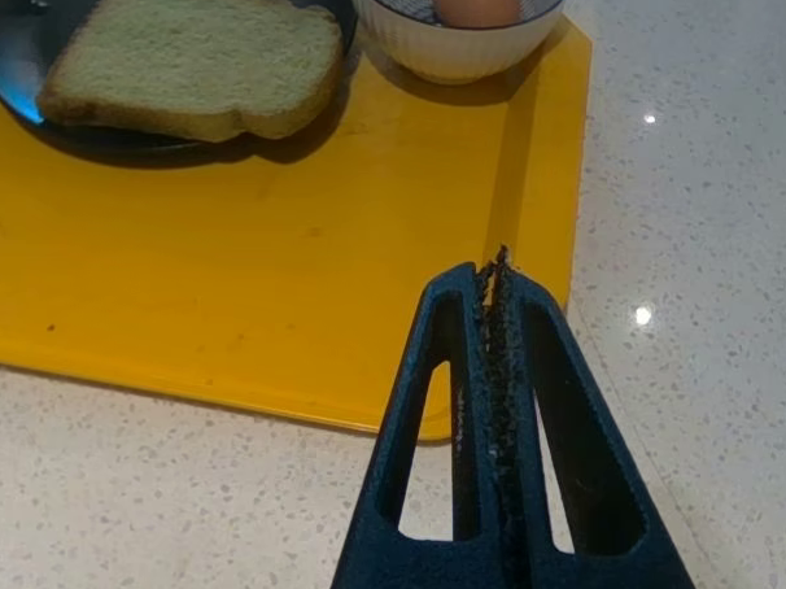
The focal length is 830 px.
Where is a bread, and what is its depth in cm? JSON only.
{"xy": [195, 59], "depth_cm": 40.7}
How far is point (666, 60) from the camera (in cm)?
47.0
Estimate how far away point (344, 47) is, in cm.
42.6
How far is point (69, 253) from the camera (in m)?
0.38
